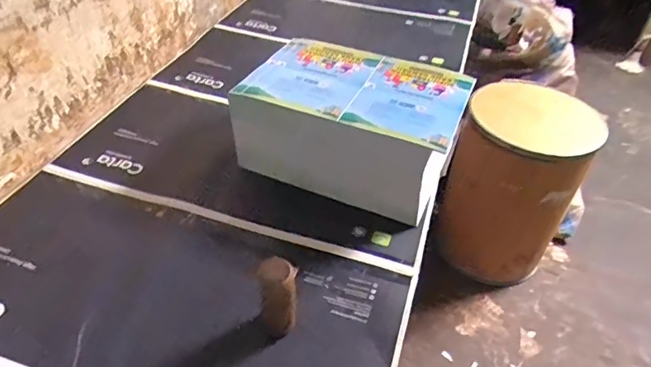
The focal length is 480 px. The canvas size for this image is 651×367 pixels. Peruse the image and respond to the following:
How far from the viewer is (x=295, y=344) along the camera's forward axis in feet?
1.823

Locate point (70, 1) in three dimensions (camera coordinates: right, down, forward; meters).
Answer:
(-0.413, -0.295, 0.773)

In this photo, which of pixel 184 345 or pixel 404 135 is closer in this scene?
pixel 184 345

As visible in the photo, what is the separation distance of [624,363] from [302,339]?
1.278 meters

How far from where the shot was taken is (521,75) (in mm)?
1544

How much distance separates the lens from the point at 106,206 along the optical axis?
69.9 centimetres

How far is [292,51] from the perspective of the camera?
31.56 inches

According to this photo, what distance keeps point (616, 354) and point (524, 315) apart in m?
0.271

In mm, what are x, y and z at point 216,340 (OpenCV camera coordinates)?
(-128, 185, 560)

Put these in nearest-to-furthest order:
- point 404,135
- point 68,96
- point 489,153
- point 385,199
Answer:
1. point 404,135
2. point 385,199
3. point 68,96
4. point 489,153

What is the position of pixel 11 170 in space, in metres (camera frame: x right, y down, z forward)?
(-0.479, -0.020, 0.729)

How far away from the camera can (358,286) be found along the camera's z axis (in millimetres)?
622

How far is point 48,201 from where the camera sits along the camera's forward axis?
711 mm

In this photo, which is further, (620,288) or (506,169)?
(620,288)

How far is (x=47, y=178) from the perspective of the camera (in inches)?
29.84

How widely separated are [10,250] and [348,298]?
45.4 centimetres

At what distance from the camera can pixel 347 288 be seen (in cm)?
62.2

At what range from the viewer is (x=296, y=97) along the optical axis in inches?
27.19

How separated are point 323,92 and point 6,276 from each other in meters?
0.489

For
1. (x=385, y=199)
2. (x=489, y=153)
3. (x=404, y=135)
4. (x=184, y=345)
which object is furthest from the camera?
(x=489, y=153)

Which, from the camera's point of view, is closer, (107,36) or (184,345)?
(184,345)

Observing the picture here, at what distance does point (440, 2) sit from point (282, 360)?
51.83 inches

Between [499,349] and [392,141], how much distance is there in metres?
1.024
